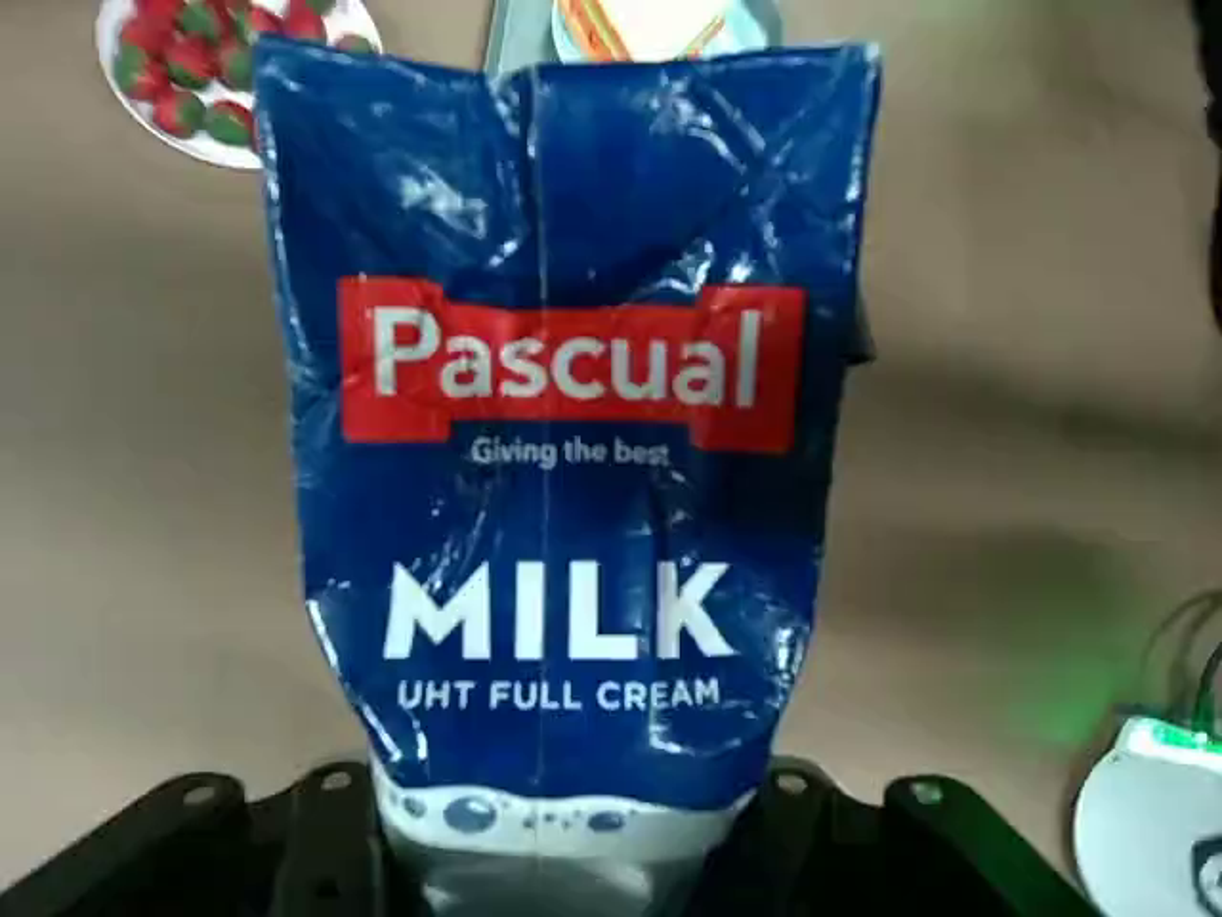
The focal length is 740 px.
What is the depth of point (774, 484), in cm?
7.7
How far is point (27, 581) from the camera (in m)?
0.447
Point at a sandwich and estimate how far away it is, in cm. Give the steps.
Position in the image: (613, 29)
Endpoints: (569, 30), (718, 30)
Apparent size = 718 − 569 = 149 px
Real size ≈ 13.0 cm
Depth = focal length × real size ÷ apparent size = 740 × 13.0 ÷ 149 = 64.6 cm
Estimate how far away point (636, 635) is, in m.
0.079
